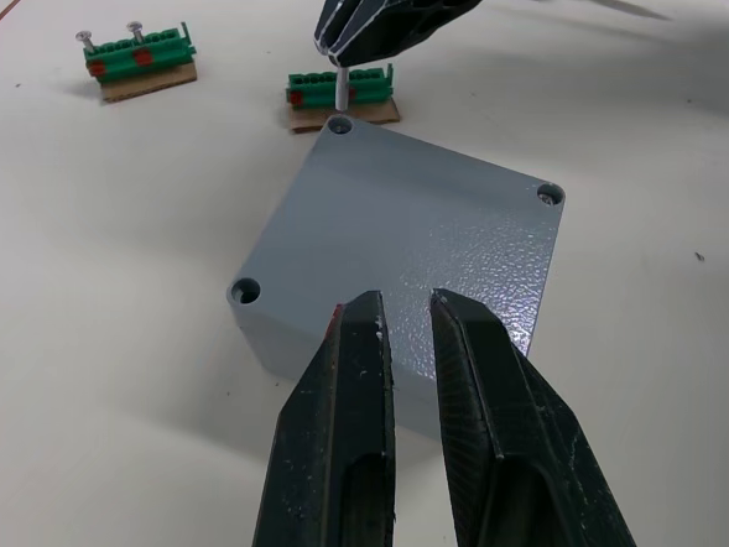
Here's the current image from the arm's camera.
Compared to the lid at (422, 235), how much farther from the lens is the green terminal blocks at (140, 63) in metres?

0.082 metres.

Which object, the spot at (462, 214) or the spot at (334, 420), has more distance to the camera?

The spot at (462, 214).

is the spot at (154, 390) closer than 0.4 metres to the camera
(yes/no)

Yes.

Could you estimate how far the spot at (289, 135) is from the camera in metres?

0.221 metres.

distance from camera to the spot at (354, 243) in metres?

0.133 metres.

